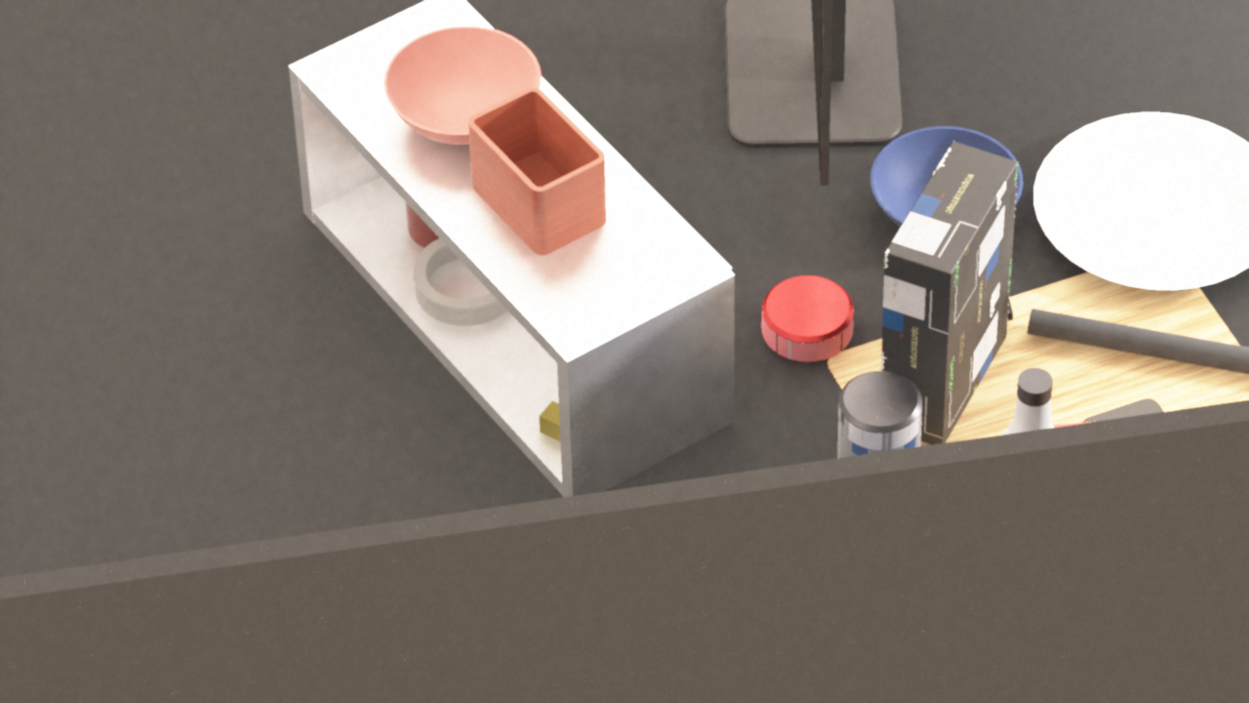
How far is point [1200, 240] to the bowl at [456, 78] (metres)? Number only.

0.73

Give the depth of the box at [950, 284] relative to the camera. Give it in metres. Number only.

3.85

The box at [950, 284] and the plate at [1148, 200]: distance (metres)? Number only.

0.43

